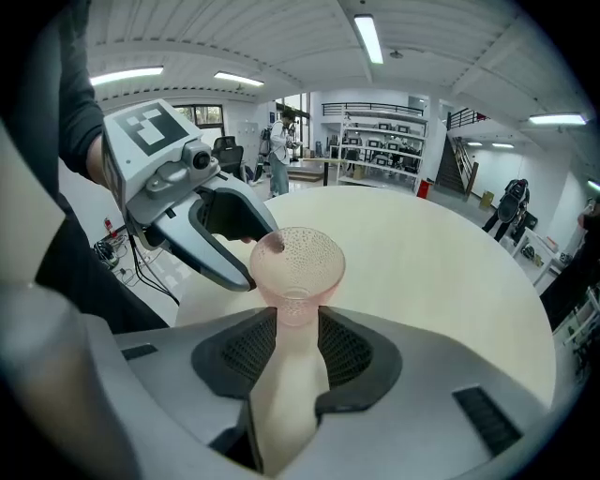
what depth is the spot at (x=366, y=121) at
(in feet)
8.9 ft
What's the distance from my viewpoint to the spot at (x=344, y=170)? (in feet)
12.5 ft
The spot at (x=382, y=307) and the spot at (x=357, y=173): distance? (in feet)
13.4 ft
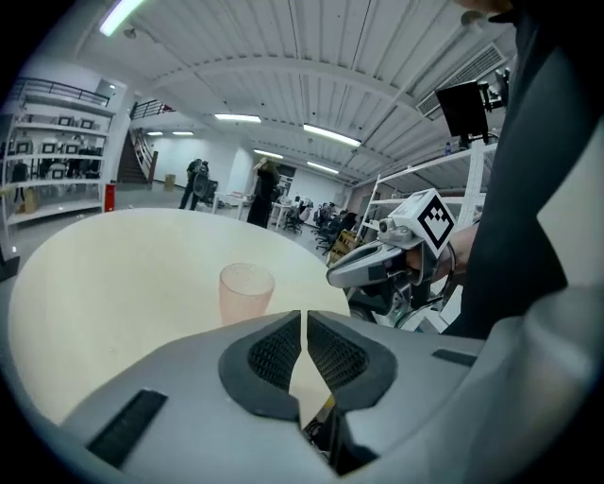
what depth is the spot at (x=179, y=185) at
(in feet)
15.4 ft
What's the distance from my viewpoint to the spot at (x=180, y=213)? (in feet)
2.1 ft
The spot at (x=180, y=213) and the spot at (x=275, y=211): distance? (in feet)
14.9 ft
